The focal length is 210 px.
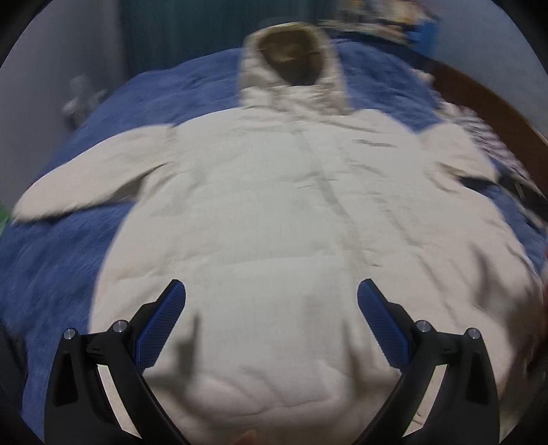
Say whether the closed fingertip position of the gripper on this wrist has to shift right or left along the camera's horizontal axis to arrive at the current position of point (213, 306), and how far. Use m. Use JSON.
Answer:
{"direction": "left", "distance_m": 0.042}

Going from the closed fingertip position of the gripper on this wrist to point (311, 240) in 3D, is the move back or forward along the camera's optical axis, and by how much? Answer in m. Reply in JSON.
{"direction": "forward", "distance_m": 0.054}

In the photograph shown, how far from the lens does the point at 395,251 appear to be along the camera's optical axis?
179 mm

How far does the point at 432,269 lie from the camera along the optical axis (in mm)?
149

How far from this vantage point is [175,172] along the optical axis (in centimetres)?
25.3

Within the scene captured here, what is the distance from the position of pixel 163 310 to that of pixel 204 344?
0.170ft

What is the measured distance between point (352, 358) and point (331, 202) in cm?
17.6

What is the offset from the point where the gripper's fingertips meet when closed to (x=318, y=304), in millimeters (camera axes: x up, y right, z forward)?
(-20, 31, 5)

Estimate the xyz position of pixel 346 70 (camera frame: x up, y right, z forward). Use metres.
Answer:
(0.690, 0.331, 0.711)

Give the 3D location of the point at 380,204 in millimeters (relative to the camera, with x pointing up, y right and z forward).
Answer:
(26, 136, 241)

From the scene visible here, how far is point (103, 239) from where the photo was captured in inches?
7.71

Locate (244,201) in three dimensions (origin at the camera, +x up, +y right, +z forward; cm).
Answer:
(2.6, -3.1, 23.3)

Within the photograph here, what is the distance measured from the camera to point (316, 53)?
42.2cm

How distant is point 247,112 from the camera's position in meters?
0.399

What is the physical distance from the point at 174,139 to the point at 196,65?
649 millimetres

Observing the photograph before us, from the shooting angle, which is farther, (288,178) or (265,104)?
(265,104)

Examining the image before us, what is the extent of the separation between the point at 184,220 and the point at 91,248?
0.445 ft

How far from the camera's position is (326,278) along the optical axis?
0.152 m

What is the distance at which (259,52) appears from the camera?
40.9 cm

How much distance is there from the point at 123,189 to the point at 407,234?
1.188 ft

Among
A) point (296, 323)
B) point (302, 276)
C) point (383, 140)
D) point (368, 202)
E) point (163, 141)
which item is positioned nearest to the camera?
point (296, 323)

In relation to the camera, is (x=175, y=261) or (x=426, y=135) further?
(x=426, y=135)

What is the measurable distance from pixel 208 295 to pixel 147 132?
337 mm

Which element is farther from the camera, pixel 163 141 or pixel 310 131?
pixel 310 131

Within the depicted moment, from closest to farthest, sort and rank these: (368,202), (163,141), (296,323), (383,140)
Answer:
(296,323), (368,202), (163,141), (383,140)

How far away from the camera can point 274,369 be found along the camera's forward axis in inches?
4.25

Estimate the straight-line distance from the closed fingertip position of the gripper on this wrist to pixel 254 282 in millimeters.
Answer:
25
